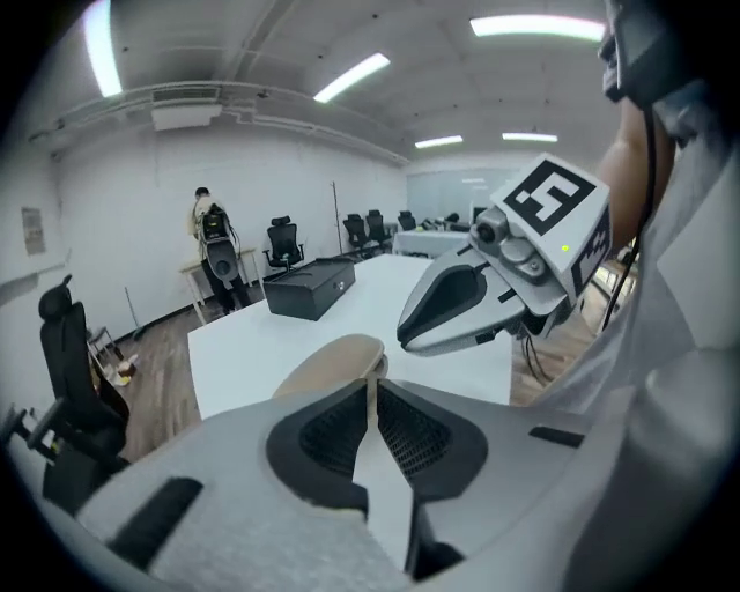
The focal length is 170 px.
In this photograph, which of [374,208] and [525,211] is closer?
[525,211]

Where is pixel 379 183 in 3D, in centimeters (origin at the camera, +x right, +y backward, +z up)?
(23.5, -425.5, 301.9)

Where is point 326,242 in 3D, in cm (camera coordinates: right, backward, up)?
(-95.1, -359.2, 112.5)

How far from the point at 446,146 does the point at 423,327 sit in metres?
5.809

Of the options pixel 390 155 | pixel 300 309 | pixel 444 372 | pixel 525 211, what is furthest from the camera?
pixel 390 155

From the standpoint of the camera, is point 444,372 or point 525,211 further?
point 444,372

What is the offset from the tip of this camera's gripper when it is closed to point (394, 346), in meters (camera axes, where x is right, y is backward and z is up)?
(0.032, -0.176, -0.034)

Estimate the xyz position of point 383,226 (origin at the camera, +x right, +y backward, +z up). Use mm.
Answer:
(322, -4441, 1822)

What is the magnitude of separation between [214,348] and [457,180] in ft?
18.105

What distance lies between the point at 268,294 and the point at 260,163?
333.6cm

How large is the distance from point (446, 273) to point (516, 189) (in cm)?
9.3

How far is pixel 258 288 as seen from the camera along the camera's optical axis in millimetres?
2600

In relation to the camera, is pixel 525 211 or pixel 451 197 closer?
pixel 525 211

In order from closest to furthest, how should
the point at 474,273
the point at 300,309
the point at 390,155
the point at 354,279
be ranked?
1. the point at 474,273
2. the point at 300,309
3. the point at 354,279
4. the point at 390,155

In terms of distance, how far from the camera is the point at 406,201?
16.811ft

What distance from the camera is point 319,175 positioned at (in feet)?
10.125

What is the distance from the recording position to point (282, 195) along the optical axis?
8.858 feet

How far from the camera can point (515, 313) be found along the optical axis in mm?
99

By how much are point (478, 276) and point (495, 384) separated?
6.54 inches

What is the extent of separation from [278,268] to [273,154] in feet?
6.855

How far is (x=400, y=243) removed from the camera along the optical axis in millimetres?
1976

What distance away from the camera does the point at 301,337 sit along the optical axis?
314 mm

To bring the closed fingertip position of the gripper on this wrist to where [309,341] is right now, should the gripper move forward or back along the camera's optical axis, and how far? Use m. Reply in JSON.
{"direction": "forward", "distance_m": 0.193}

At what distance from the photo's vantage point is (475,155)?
3423mm

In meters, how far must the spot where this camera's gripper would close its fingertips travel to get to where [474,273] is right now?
0.117

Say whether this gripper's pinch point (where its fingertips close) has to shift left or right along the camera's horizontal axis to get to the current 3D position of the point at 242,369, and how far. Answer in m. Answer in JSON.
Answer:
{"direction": "left", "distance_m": 0.216}

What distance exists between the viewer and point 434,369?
0.234m
